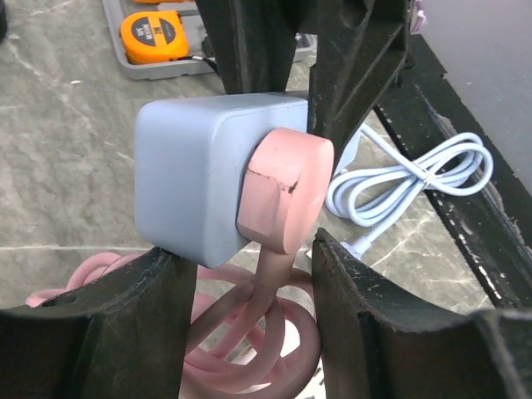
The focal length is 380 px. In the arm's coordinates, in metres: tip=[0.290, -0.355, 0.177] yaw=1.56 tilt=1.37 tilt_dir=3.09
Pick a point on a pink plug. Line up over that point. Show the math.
Pink plug: at (288, 192)
Where the gripper would land: (257, 234)
Error right in the image ≈ -0.001 m
Error up in the image ≈ -0.008 m (measured in the arm's xy plane; from this camera angle, the point appears above the landing spot)
Image right, in the arm's axes = (cos(yaw), sin(yaw)) = (cos(1.56), sin(1.56)) = (0.011, 1.000)
Image up, in the arm's axes = (-sin(yaw), cos(yaw)) = (-1.000, 0.011)
Move = error right × image right + error up × image up = -0.001 × (0.011, 1.000) + (-0.008) × (-1.000, 0.011) = (0.008, -0.001) m
New position = tip + move = (0.290, -0.355) + (0.008, -0.001) = (0.298, -0.356) m
Distance to move = √(0.008² + (-0.001)²) = 0.008 m
Lined up already (within 0.02 m)? 0.008 < 0.02, so yes
